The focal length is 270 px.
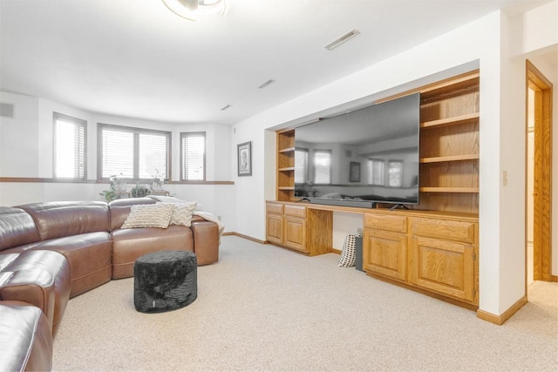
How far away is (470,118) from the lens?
2416 millimetres

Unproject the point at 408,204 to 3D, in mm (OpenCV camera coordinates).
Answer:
(1321, 187, 2789)

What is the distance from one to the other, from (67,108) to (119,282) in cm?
359

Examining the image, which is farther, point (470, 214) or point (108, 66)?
point (108, 66)

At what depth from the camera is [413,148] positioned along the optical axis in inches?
107

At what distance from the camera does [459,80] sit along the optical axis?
2.54m

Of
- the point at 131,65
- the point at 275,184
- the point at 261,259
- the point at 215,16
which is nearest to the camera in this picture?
the point at 215,16

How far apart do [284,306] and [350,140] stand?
83.4 inches

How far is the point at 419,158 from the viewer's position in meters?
2.69

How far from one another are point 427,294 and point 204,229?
267 cm

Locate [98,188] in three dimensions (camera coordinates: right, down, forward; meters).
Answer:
(-3.54, 0.05, 5.37)

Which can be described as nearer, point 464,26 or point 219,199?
point 464,26

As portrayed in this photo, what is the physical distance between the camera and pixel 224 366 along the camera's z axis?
5.15ft

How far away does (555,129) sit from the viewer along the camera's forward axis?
2.95 metres

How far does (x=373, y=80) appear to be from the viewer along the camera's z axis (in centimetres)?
307

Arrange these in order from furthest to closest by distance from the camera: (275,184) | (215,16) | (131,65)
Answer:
(275,184) > (131,65) > (215,16)

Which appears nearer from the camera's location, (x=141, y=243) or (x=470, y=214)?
(x=470, y=214)

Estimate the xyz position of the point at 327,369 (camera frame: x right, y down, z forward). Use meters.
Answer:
(0.27, 1.04, 1.54)

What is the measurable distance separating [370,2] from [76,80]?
3.69 meters

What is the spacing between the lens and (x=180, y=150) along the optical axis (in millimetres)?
6184

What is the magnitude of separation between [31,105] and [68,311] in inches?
146

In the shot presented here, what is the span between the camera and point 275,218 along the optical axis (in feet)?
15.7

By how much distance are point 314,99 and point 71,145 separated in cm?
441
